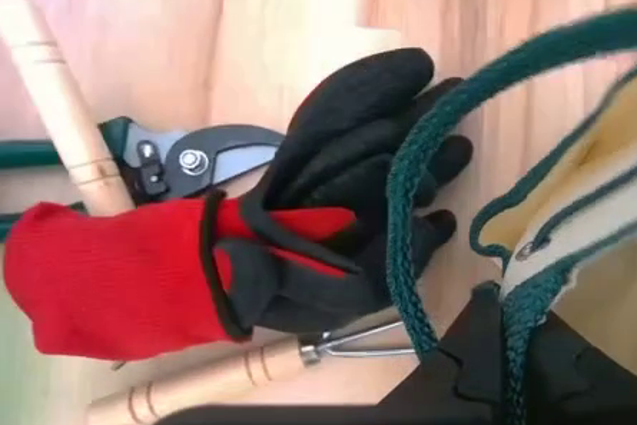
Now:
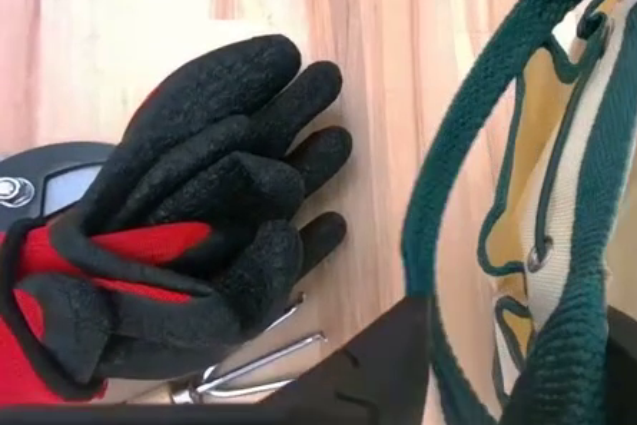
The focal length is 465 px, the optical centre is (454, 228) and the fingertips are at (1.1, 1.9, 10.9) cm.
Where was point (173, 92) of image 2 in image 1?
[329, 93]
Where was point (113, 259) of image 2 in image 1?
[285, 232]
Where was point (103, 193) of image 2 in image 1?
[275, 177]
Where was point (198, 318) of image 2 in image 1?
[345, 289]
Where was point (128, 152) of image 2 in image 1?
[293, 143]
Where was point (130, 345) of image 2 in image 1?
[282, 302]
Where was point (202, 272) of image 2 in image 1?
[347, 251]
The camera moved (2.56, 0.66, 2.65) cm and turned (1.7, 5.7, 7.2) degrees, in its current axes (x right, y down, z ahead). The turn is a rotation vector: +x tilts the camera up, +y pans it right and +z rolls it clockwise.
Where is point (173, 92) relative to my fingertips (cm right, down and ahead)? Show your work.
In image 1: (329, 93)
Lens distortion: small
Without the rotation = (329, 93) rotated by (-1.7, -5.7, -7.2) degrees = (263, 124)
Shift in x = 263 - 173 = 90 px
Pixels from centre = 263 - 454 = -191 px
Depth = (focal length * move right - pixels from centre * move ahead) / shift = (465 * 2.56 - (-191) * 2.65) / 90 = (1190.4 - (-506.15)) / 90 = 1696.55 / 90 = 18.9 cm
Right of the camera = (x - centre x) * depth / focal length = (173 - 454) * 18.9 / 465 = -11.4 cm
Down from the camera = (y - centre y) * depth / focal length = (92 - 228) * 18.9 / 465 = -5.5 cm
From the fingertips = (right, down, depth) - fingertips = (-11.4, -5.5, 18.9) - (1.1, 1.9, 10.9) = (-12.5, -7.4, 8.0) cm
Between the fingers? no
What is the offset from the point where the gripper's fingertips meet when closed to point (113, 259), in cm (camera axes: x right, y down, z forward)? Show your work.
In image 1: (285, 232)
Lens distortion: small
Without the rotation = (285, 232) rotated by (-1.7, -5.7, -7.2) degrees = (233, 271)
Shift in x = 233 - 113 = 120 px
Pixels from centre = 233 - 454 = -221 px
Depth = (focal length * move right - pixels from centre * move ahead) / shift = (465 * 2.56 - (-221) * 2.65) / 120 = (1190.4 - (-585.65)) / 120 = 1776.05 / 120 = 14.8 cm
Right of the camera = (x - centre x) * depth / focal length = (113 - 454) * 14.8 / 465 = -10.9 cm
Down from the camera = (y - centre y) * depth / focal length = (259 - 228) * 14.8 / 465 = 1.0 cm
From the fingertips = (right, down, depth) - fingertips = (-10.9, 1.0, 14.8) - (1.1, 1.9, 10.9) = (-12.0, -0.9, 3.9) cm
Between the fingers? no
